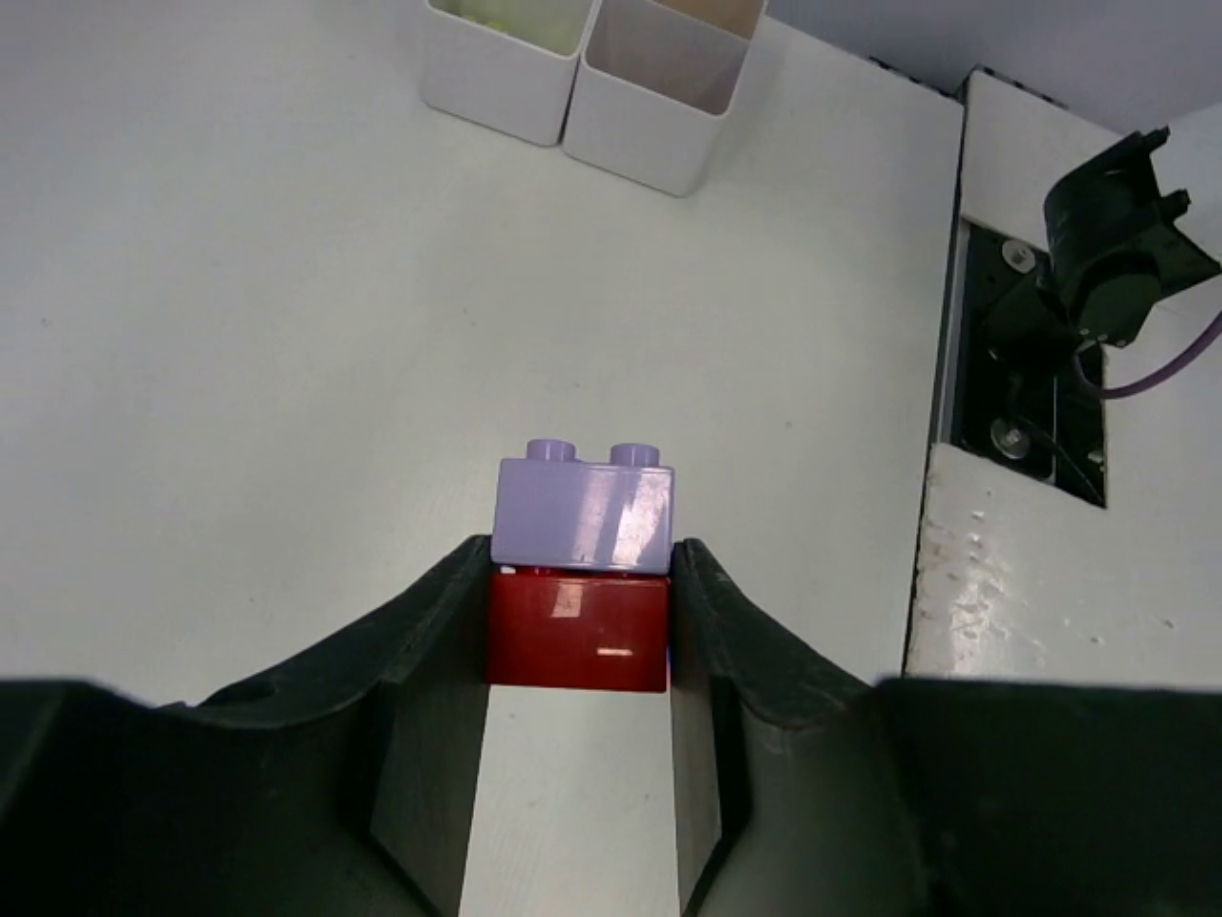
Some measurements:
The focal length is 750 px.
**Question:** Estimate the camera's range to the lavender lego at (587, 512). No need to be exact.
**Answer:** 129 mm

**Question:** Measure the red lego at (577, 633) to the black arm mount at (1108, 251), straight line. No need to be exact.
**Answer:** 402 mm

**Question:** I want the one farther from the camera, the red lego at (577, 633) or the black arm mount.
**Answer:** The black arm mount

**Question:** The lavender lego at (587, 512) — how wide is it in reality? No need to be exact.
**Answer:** 18 mm

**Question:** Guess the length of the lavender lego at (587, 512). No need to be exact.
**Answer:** 30 mm

